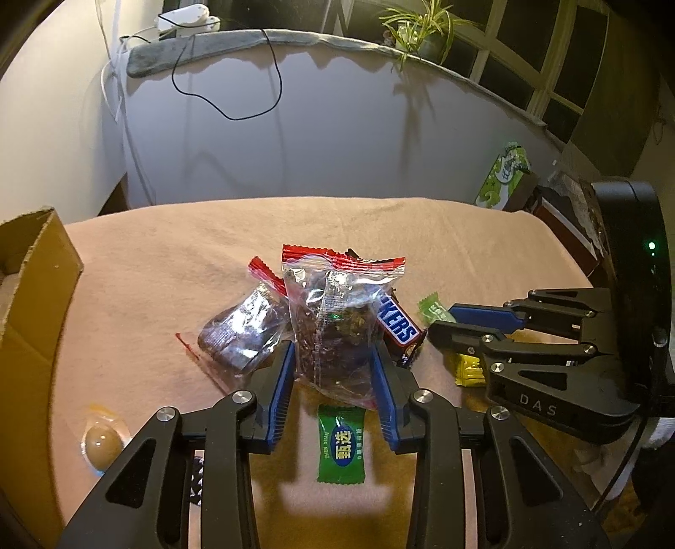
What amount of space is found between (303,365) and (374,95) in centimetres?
64.3

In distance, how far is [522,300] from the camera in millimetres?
146

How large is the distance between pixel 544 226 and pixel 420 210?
287 mm

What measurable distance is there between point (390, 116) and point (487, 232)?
464mm

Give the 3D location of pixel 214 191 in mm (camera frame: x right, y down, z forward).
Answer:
(-316, -240, 614)

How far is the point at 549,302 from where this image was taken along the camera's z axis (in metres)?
0.134

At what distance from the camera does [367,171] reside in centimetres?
68.8

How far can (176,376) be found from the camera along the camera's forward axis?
12.4 cm

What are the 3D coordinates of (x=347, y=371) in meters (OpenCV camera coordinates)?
(0.006, 0.036, 0.101)

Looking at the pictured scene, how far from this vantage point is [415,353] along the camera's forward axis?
16.3 centimetres

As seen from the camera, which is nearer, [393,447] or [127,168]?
[393,447]

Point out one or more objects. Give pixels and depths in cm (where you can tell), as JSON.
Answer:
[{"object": "wrapped brown egg", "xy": [101, 441]}, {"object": "peach cloth", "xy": [210, 236], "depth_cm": 19.4}, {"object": "cardboard box", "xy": [38, 304]}, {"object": "green candy", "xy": [341, 441], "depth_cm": 11.6}]

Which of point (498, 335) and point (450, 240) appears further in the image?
point (450, 240)

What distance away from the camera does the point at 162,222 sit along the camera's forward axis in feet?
0.638

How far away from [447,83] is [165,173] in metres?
0.780

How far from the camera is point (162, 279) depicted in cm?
16.1

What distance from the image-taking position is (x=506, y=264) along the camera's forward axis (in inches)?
9.64

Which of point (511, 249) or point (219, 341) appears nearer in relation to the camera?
point (219, 341)
